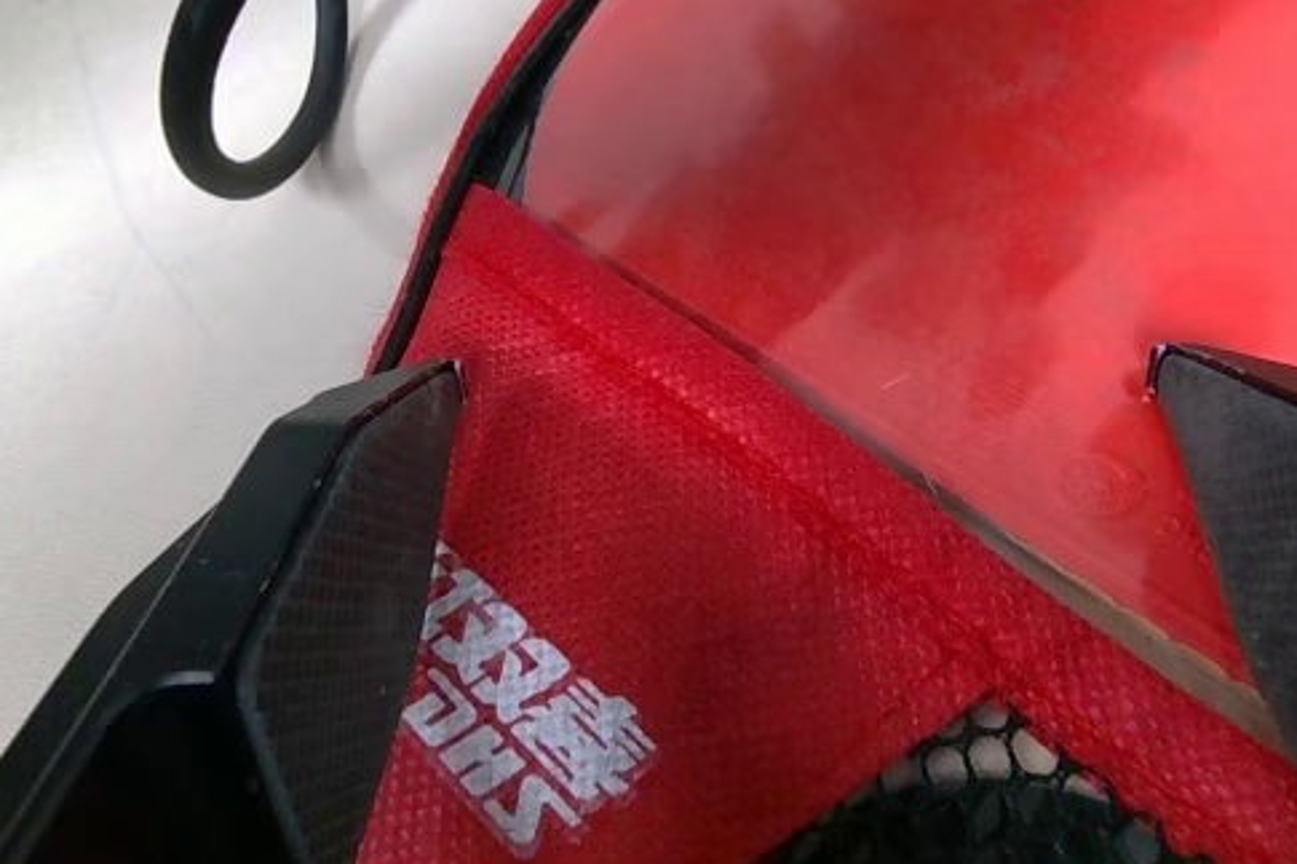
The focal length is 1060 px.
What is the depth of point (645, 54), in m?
0.140
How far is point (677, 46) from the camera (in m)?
0.139
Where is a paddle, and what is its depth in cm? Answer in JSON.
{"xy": [1001, 167], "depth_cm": 11.9}
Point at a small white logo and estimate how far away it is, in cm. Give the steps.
Position in the image: (536, 712)
Edges: (445, 778), (557, 645)
Size in pixels = sqrt((557 - 445)^2 + (778 - 645)^2) = 174 px
True size: about 1.6 cm
Distance = focal length * true size / size in pixels = 1060 * 1.6 / 174 = 9.7 cm
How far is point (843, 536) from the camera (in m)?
0.099
